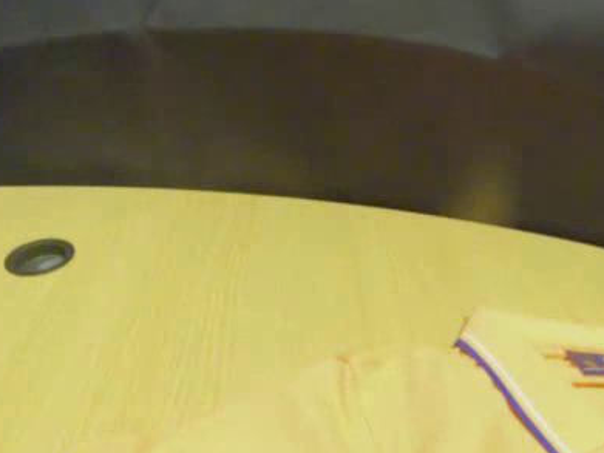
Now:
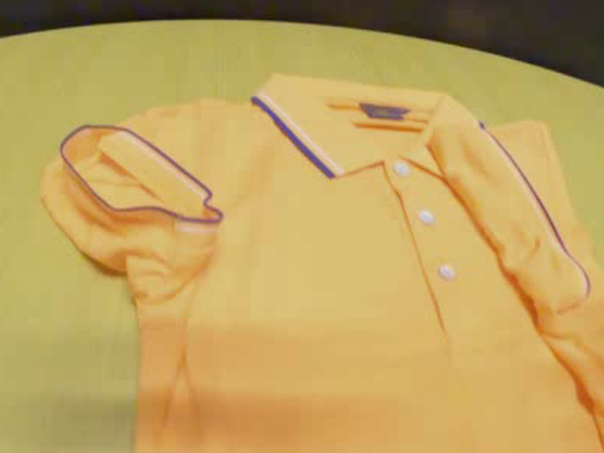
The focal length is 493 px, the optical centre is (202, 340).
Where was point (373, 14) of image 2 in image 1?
[535, 212]
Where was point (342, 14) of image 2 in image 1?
[505, 210]
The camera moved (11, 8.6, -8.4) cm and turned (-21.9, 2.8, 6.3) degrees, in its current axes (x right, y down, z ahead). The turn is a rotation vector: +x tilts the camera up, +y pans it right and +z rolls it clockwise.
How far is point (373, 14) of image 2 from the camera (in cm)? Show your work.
Match in image 1: (535, 212)
Lens distortion: too large to triangulate
Depth by eye ~ 42.8 cm
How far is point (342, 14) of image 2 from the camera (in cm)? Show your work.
Match in image 1: (505, 210)
Lens distortion: too large to triangulate
Depth by eye ~ 43.7 cm
